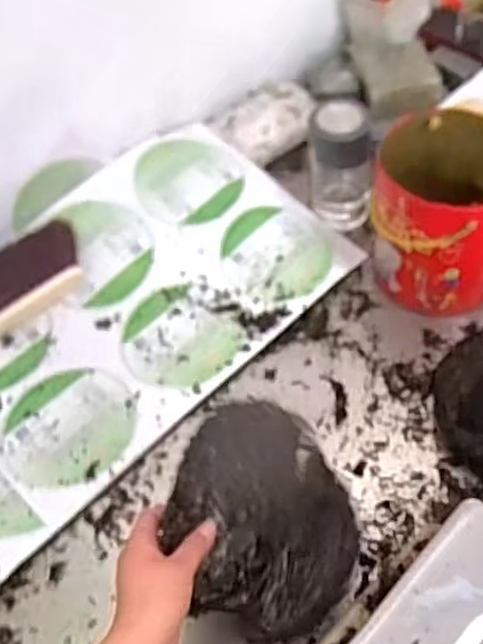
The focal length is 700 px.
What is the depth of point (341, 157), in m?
0.86
